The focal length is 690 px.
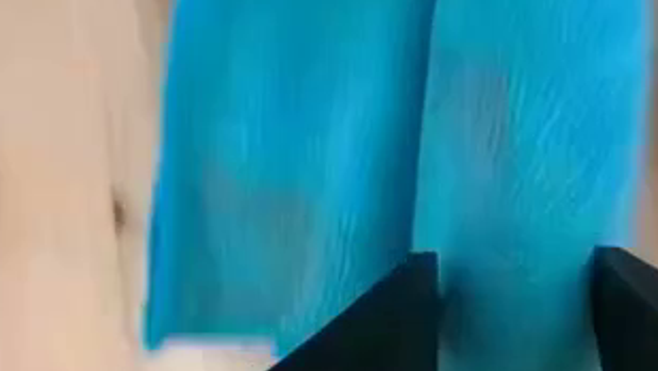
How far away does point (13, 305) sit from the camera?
184 millimetres

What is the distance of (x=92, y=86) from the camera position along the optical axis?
18.7 cm

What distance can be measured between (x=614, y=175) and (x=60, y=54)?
0.480 feet

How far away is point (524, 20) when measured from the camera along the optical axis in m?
0.108

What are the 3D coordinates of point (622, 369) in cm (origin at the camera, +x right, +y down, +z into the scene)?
(3.8, 2.4, 8.6)

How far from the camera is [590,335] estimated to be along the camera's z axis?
0.337 feet

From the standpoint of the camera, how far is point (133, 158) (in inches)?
7.16

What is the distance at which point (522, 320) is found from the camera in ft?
0.341

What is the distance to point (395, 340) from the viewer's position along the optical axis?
7.4cm

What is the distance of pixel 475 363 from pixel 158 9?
0.413ft

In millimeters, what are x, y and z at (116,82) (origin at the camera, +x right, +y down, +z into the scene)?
(-53, -26, 186)

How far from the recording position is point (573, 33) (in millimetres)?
107

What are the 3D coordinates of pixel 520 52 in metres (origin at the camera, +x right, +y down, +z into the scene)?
(0.031, -0.022, 0.108)

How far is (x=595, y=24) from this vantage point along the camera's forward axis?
0.349ft

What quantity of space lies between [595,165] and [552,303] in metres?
0.023
